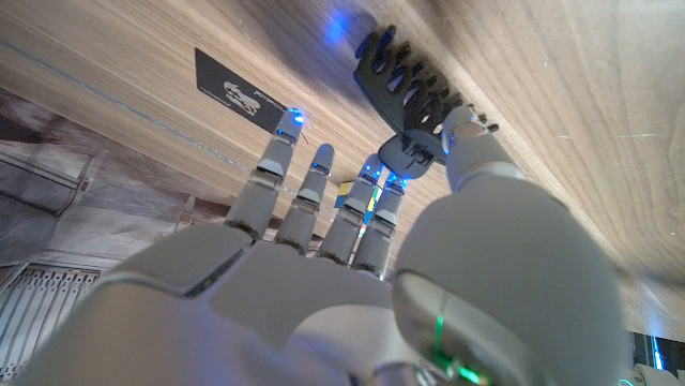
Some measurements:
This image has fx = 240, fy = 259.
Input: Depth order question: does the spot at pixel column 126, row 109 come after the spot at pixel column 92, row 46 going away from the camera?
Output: yes
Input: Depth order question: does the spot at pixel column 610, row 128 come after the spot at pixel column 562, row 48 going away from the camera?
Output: yes
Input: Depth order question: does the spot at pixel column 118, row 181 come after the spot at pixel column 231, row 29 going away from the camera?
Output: yes
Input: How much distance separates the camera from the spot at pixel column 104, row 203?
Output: 47.5 cm
